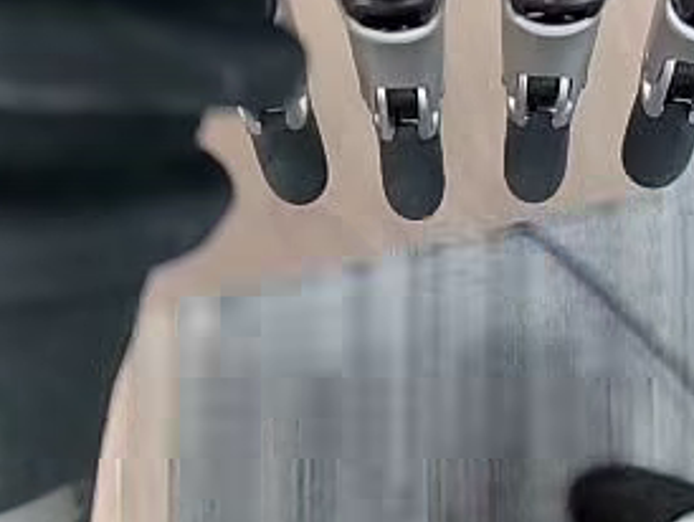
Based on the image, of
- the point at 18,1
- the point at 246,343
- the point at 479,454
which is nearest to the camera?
the point at 18,1

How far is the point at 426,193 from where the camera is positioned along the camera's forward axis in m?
0.193

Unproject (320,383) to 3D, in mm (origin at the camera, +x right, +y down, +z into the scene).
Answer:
(-22, 100, 641)

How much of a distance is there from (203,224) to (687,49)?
0.307ft

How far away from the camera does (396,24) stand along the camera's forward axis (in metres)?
0.137

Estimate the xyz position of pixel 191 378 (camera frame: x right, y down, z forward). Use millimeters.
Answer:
(-132, 100, 671)

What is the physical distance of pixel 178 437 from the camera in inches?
26.19

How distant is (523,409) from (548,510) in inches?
3.10

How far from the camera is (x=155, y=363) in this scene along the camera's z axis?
65.8 centimetres

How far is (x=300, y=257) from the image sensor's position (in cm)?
61.5

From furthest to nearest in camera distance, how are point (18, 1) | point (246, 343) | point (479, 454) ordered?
point (246, 343)
point (479, 454)
point (18, 1)

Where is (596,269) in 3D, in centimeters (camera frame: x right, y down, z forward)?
(18.8, 0.7, 60.0)

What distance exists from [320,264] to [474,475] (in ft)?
0.683

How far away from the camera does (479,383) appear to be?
0.607 metres

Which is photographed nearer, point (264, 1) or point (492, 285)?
point (264, 1)

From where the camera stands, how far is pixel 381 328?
0.635m

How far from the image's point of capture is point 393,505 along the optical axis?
608 mm

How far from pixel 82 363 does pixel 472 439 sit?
567 millimetres

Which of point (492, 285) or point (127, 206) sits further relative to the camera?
point (492, 285)

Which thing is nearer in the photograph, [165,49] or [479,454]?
[165,49]

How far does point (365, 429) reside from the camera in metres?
0.624

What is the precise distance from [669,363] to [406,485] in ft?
0.718

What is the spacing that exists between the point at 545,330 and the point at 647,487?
0.449 ft
